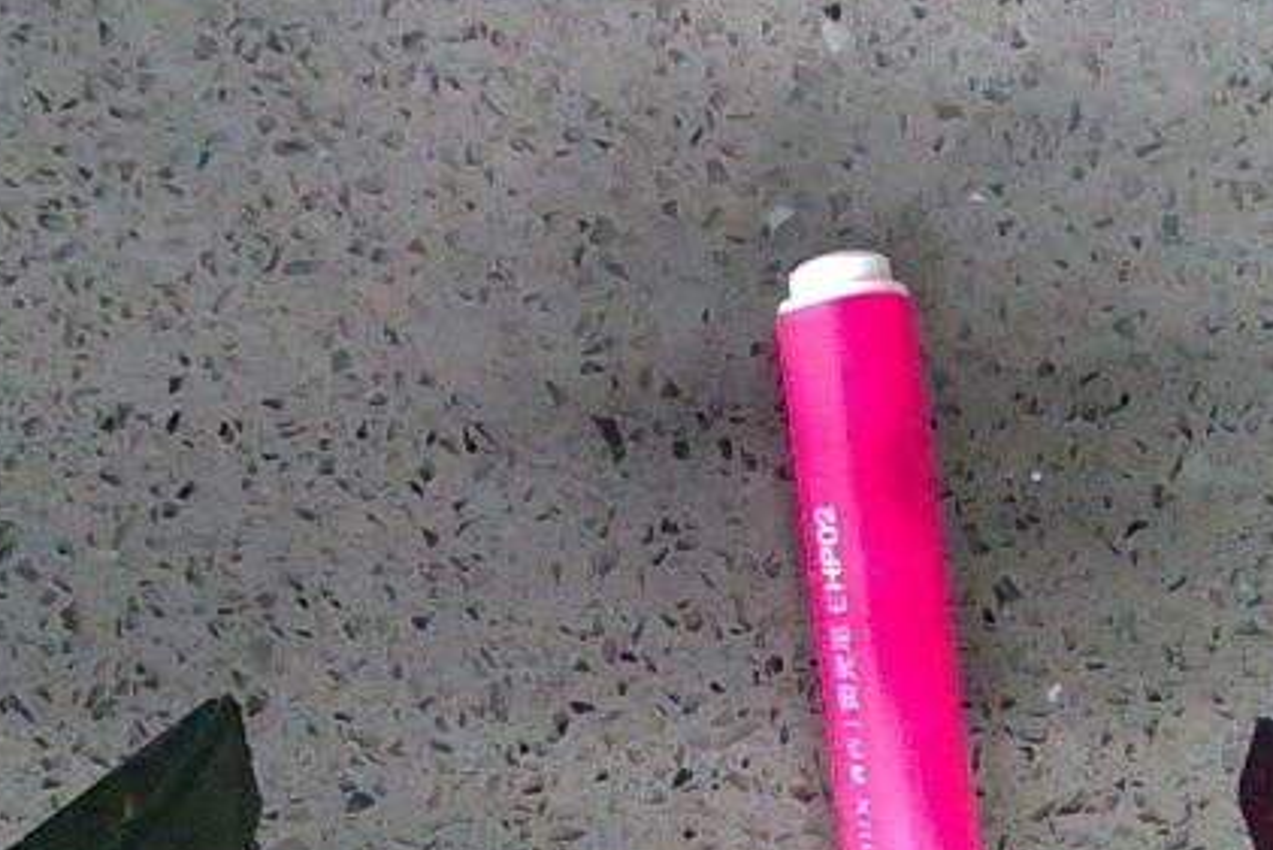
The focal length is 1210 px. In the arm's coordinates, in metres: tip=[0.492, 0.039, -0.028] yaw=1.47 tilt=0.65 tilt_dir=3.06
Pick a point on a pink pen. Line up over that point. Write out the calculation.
Pink pen: pixel (890, 727)
Going straight down, the gripper lands at: (701, 706)
Gap right in the image ≈ 0.020 m
Gap up in the image ≈ -0.001 m
Image right, in the arm's axes = (cos(yaw), sin(yaw)) = (cos(1.47), sin(1.47)) = (0.101, 0.995)
Image up, in the arm's axes = (-sin(yaw), cos(yaw)) = (-0.995, 0.101)
Move = gap right × image right + gap up × image up = 0.020 × (0.101, 0.995) + (-0.001) × (-0.995, 0.101) = (0.003, 0.020) m
New position = tip + move = (0.492, 0.039) + (0.003, 0.020) = (0.495, 0.059) m
Length of the move = √(0.003² + 0.020²) = 0.02022 m
Lined up to begin with (within 0.02 m)? 0.02022 ≥ 0.02, so no
